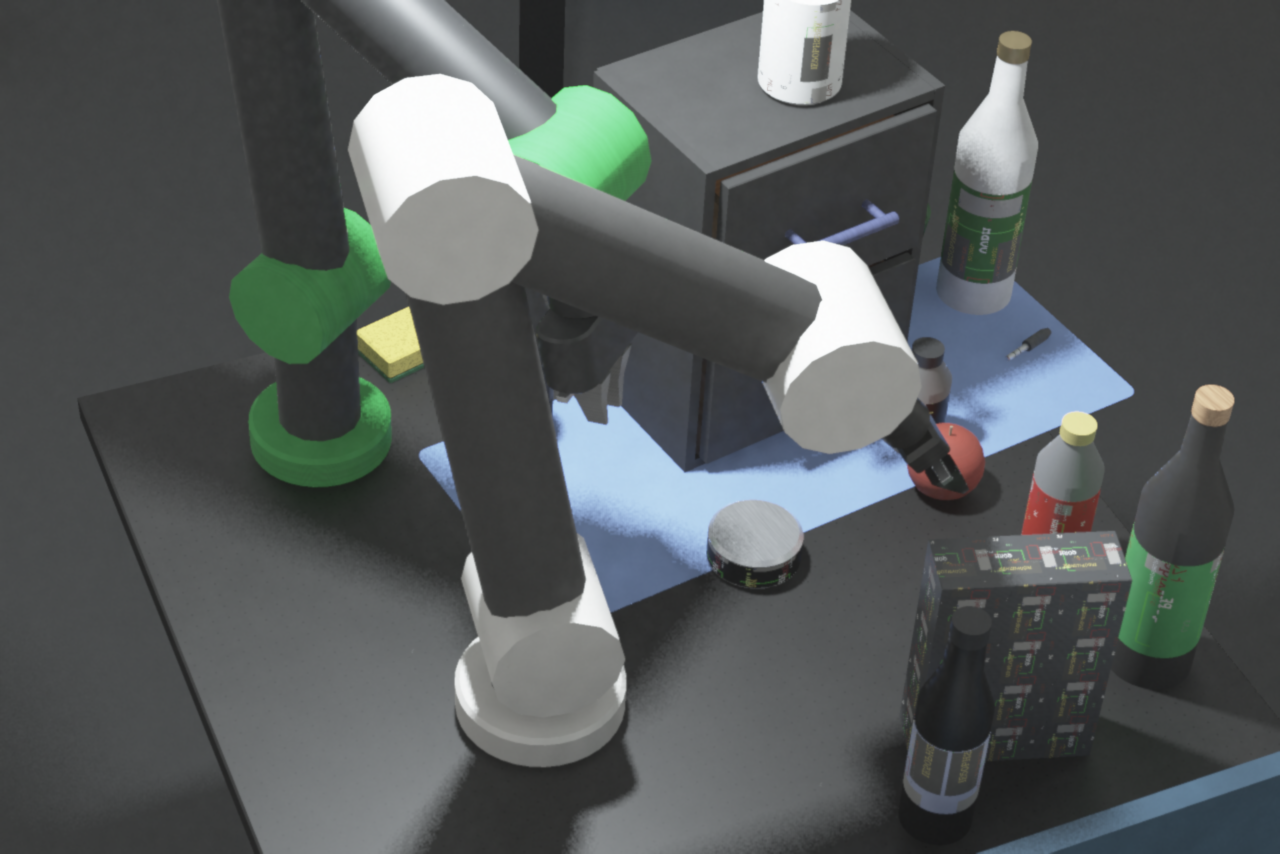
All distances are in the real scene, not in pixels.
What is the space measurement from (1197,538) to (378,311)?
201.8cm

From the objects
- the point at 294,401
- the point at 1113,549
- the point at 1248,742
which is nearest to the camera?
the point at 1113,549

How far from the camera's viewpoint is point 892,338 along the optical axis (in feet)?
6.010

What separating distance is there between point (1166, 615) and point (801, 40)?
57.1cm

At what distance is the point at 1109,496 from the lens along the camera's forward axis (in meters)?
3.616

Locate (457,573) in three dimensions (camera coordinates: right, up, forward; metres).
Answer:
(-0.161, -0.129, 2.234)

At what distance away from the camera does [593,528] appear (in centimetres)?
228.2

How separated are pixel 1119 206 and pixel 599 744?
228.8 cm

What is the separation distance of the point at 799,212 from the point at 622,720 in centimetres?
46.4

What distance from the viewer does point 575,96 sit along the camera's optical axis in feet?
6.477

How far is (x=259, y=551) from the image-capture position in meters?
2.244

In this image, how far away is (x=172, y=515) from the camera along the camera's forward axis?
7.457 feet

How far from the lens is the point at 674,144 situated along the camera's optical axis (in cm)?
213.8

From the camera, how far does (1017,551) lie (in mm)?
1983

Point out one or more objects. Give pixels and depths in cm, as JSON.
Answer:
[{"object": "box", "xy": [1031, 635], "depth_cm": 199.7}, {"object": "can", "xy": [754, 544], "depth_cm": 222.5}]

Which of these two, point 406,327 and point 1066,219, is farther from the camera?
point 1066,219

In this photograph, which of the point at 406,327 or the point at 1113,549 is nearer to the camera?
the point at 1113,549

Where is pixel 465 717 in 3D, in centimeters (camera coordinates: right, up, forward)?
(-14.4, -23.9, 208.0)
